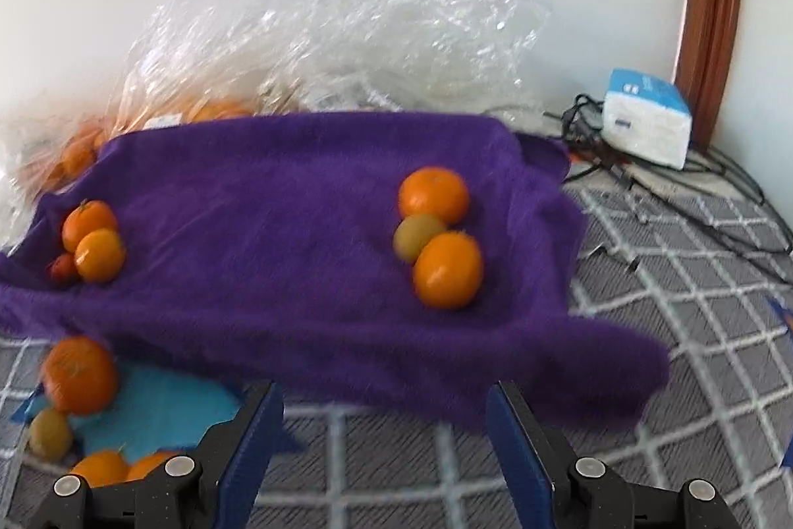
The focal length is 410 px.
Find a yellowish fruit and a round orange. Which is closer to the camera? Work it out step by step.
Yellowish fruit: at (418, 228), depth ≈ 20.4 cm
Round orange: at (448, 270), depth ≈ 17.9 cm
Comparison: 17.9 < 20.4
Closer to the camera: round orange
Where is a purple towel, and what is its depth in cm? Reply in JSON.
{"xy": [257, 228], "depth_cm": 24.1}
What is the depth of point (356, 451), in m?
0.149
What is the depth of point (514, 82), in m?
0.341
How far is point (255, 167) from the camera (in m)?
0.298
